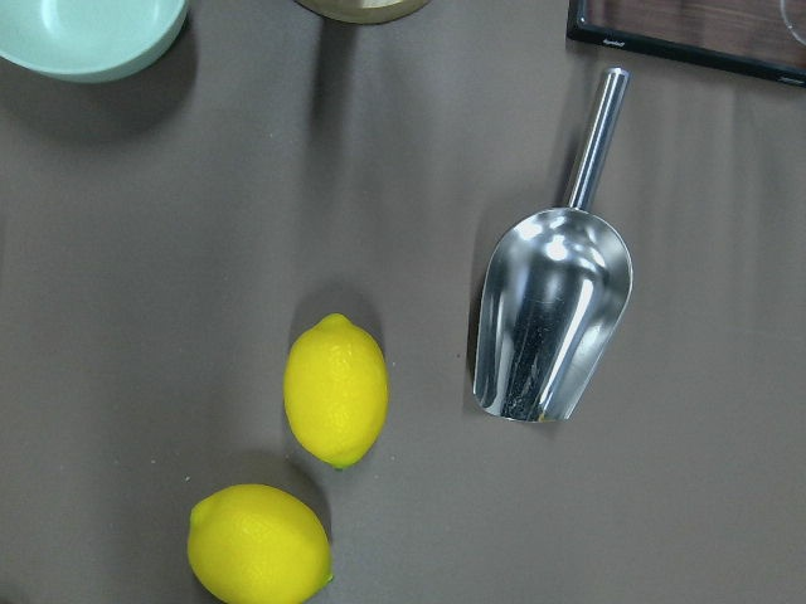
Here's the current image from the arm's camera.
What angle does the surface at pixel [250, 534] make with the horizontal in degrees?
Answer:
22°
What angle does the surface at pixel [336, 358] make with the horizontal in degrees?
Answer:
20°
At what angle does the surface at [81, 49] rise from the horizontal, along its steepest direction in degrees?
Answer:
15°
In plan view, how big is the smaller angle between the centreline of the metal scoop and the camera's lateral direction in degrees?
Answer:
82°
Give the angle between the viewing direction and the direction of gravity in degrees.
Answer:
8°
